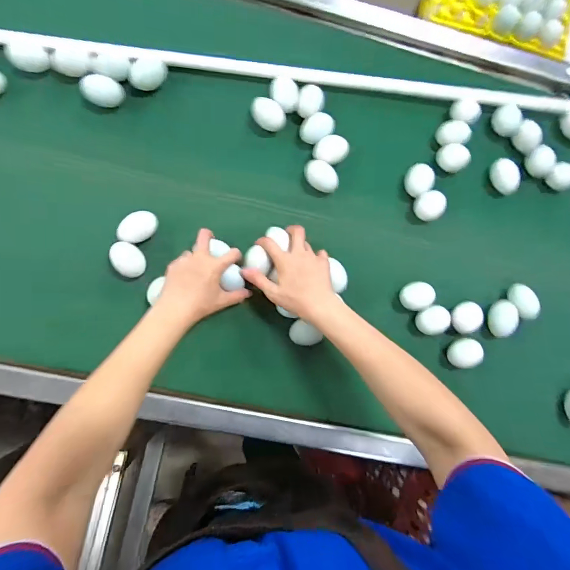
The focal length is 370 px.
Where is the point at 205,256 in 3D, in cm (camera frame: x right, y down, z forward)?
(-11.4, -4.3, 53.7)

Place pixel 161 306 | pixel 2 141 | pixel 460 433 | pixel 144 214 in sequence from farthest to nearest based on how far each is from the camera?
pixel 2 141
pixel 144 214
pixel 161 306
pixel 460 433

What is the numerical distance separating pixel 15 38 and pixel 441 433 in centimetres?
81.0

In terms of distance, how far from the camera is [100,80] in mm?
581

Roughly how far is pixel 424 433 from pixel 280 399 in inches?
9.22

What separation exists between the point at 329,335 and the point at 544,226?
53.0 centimetres

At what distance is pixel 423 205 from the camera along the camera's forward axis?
620mm

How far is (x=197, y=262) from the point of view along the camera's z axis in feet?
1.75

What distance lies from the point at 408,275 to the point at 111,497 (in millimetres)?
666

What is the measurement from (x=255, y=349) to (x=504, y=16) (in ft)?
2.56

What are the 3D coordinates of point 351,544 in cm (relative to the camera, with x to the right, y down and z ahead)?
(4.8, 18.7, 27.1)

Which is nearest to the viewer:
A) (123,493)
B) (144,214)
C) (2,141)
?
(144,214)

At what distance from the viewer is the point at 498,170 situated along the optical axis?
636 millimetres

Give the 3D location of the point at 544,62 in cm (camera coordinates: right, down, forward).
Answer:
(49.1, -42.1, 67.8)

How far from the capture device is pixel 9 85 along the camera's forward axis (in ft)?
1.96

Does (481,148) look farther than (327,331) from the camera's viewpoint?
Yes

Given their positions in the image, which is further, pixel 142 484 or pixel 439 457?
pixel 142 484

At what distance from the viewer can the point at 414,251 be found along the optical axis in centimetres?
66.2

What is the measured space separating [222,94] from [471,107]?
1.447 ft

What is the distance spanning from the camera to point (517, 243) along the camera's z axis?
71.8 cm

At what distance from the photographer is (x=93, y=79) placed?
57.7 cm

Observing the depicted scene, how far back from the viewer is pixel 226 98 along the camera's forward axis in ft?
2.09

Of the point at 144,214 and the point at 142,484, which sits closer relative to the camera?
the point at 144,214
